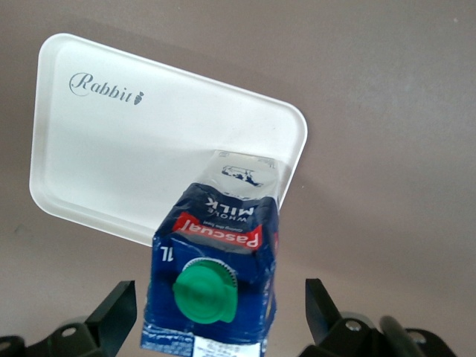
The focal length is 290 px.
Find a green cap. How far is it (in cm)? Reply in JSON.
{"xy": [204, 295], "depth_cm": 13.8}
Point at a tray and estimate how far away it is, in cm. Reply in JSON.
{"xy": [163, 148], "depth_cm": 33.8}
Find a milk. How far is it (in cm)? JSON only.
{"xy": [215, 260], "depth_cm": 14.1}
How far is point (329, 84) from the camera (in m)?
0.308
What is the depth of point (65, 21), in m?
0.308
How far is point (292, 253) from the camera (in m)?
0.372
